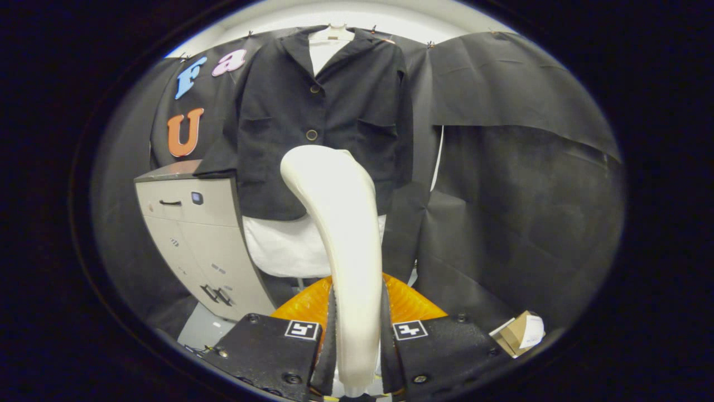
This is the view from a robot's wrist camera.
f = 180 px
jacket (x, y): (x=323, y=123)
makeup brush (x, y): Not in frame.
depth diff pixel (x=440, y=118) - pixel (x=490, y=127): 228 mm.
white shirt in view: Yes.
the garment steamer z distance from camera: 113 mm.
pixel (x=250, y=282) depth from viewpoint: 473 mm.
